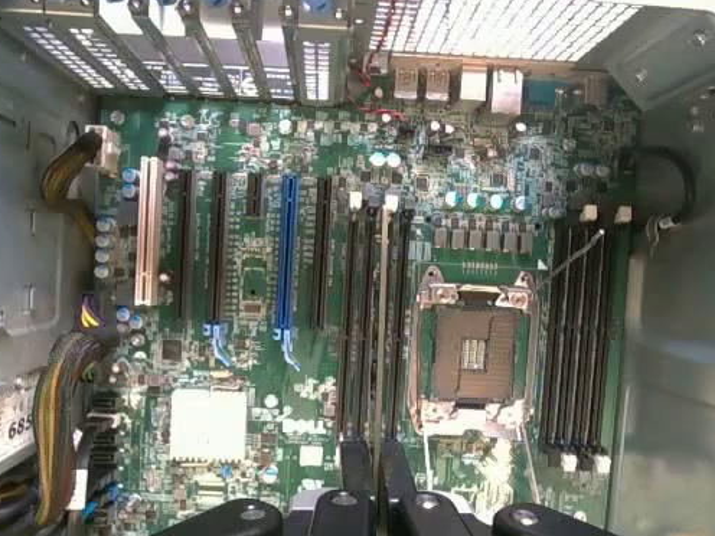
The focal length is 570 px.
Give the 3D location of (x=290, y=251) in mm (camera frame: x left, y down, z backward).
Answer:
(40, -9, -333)

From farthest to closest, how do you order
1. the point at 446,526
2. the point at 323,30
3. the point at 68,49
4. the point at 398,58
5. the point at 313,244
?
1. the point at 313,244
2. the point at 398,58
3. the point at 68,49
4. the point at 323,30
5. the point at 446,526

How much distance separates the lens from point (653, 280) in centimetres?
33.3

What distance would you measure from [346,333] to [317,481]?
9.2 cm

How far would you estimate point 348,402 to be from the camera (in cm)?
33.5

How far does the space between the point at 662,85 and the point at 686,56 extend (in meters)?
0.026

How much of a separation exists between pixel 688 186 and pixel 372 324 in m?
0.181

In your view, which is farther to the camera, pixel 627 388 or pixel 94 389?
pixel 627 388

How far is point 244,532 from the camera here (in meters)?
0.093

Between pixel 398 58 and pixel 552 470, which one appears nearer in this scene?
pixel 398 58

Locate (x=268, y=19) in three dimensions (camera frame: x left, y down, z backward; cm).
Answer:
(3.8, -10.7, -24.8)

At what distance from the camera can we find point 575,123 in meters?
0.351

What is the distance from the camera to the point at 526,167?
1.142ft

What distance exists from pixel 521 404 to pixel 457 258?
0.097m

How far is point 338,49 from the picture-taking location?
10.10 inches

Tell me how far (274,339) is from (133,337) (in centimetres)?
8.4

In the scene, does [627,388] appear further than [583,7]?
Yes

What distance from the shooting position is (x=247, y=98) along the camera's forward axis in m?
0.330

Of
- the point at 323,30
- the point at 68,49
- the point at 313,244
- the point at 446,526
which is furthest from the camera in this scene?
the point at 313,244

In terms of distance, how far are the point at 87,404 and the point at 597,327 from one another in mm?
310

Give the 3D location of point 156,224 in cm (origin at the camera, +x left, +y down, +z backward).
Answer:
(11.6, -2.5, -32.2)

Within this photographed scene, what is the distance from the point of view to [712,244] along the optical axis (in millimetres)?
289

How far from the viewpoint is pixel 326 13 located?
0.761 ft
